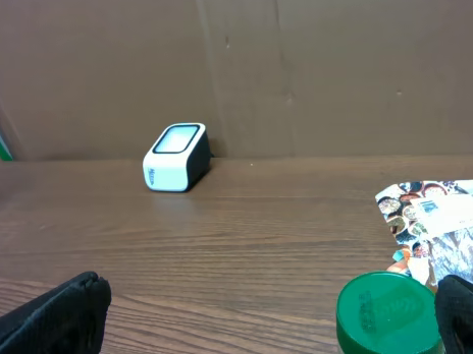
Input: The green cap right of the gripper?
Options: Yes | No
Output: Yes
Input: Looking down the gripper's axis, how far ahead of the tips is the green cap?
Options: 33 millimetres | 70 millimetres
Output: 70 millimetres
